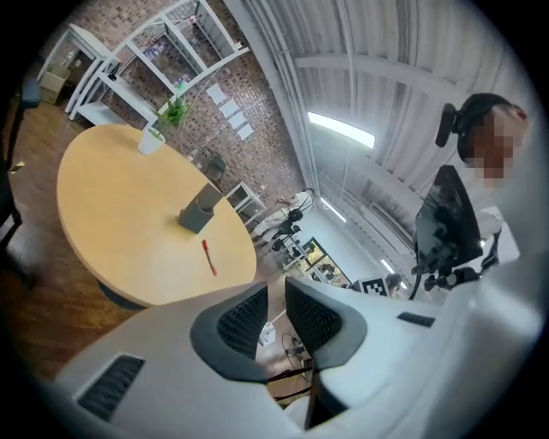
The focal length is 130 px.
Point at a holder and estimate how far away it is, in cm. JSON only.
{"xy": [198, 211], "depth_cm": 39.5}
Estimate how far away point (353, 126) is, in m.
1.207
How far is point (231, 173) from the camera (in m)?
2.686
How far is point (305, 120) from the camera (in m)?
2.154
